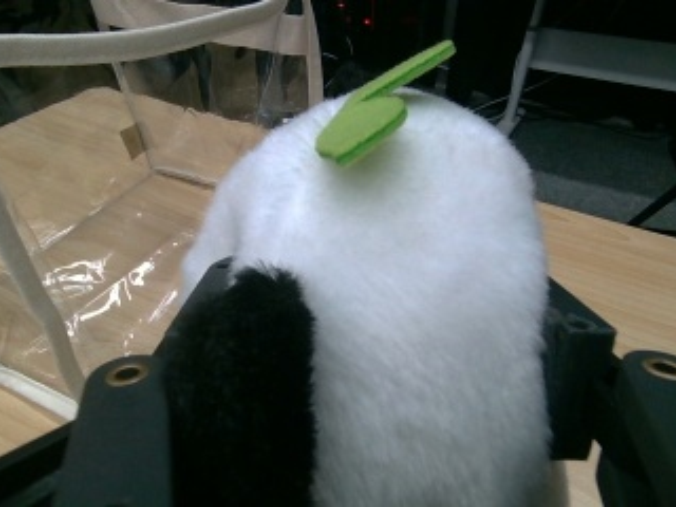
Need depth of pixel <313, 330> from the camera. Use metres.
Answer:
0.07m.
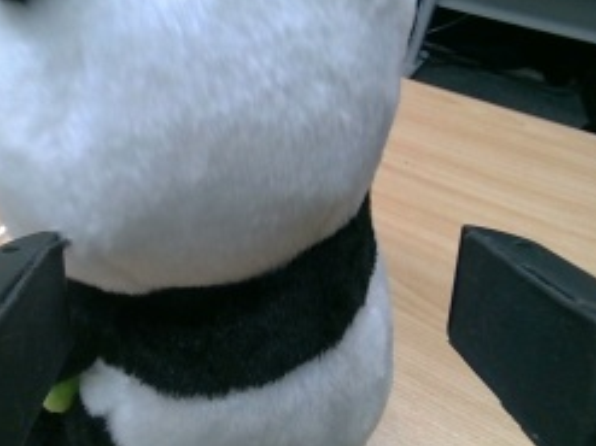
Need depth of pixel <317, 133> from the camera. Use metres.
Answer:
0.10m.
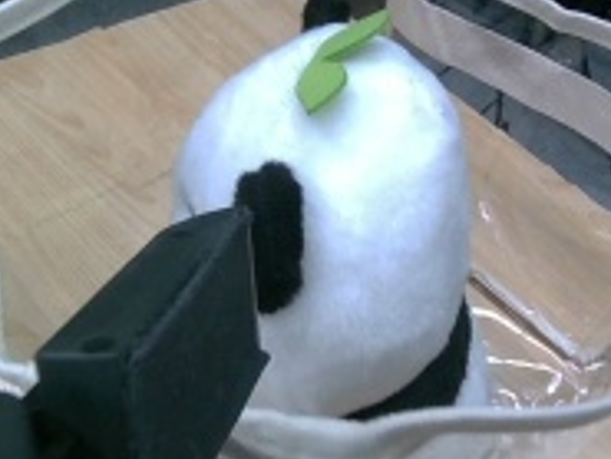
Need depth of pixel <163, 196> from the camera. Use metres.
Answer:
0.48m.
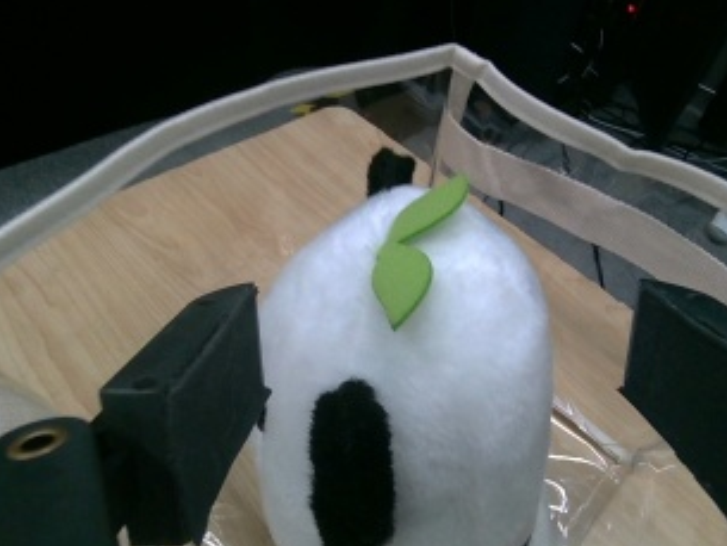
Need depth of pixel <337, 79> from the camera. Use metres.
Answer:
0.21m.
